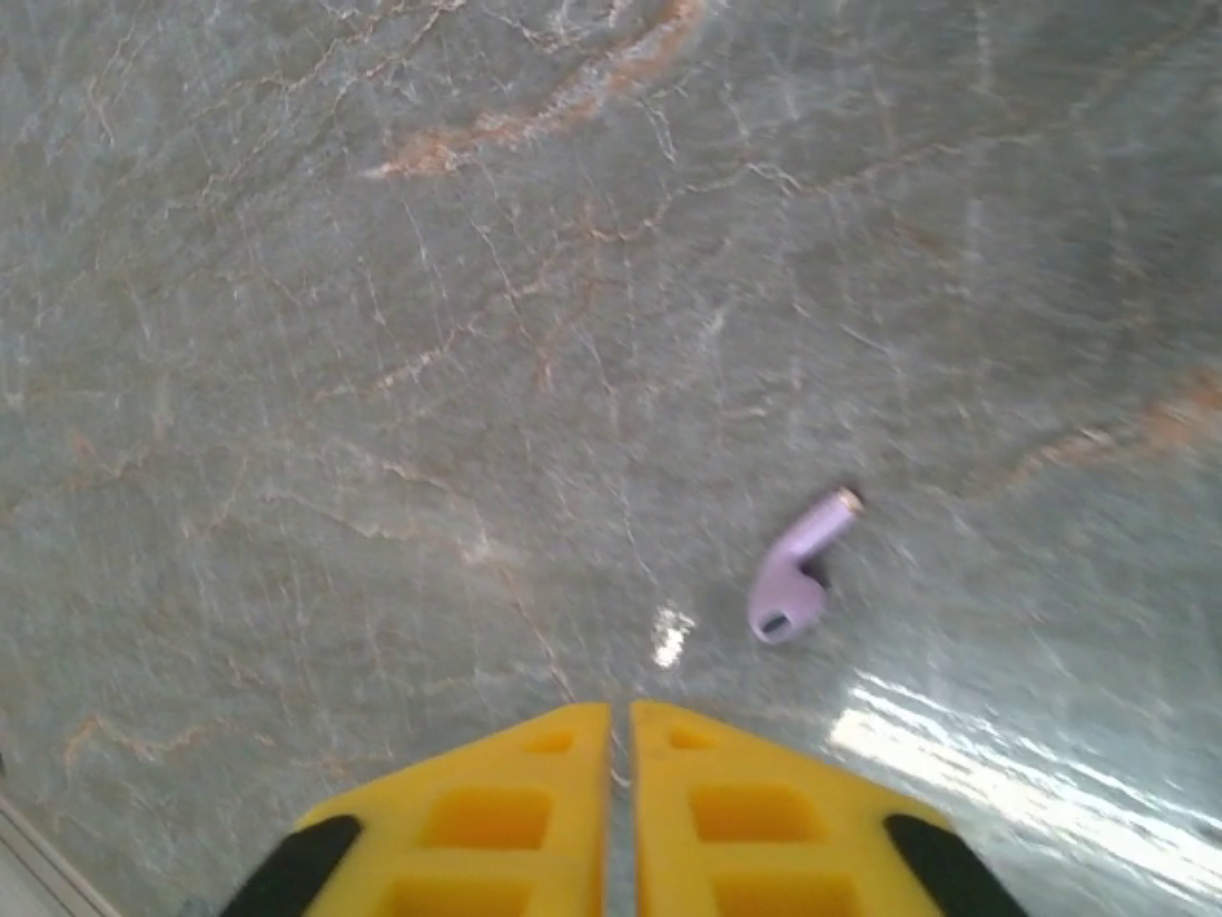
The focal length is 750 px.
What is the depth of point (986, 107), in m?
0.118
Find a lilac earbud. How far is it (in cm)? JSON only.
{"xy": [787, 600], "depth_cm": 14.1}
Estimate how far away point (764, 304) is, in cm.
14.5
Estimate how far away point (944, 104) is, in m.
0.121
